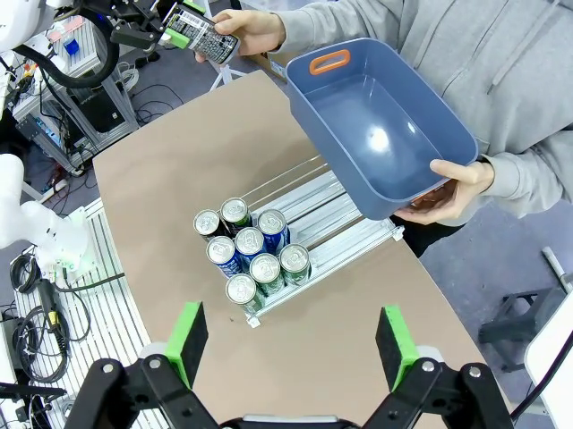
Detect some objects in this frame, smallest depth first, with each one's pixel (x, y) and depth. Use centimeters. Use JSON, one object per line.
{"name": "green soda can", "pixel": [242, 290], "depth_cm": 52.7}
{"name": "green soda can", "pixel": [265, 269], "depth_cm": 53.8}
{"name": "green soda can", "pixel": [294, 258], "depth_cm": 54.4}
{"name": "blue soda can", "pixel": [221, 251], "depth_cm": 55.5}
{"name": "blue soda can", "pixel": [250, 242], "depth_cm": 55.8}
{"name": "blue soda can", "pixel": [272, 223], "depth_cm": 57.2}
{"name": "green soda can", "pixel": [235, 213], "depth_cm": 60.3}
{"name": "metal rack", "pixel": [320, 216], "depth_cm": 71.7}
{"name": "black stool", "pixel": [543, 303], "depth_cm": 102.5}
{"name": "metal rack", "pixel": [27, 112], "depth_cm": 124.1}

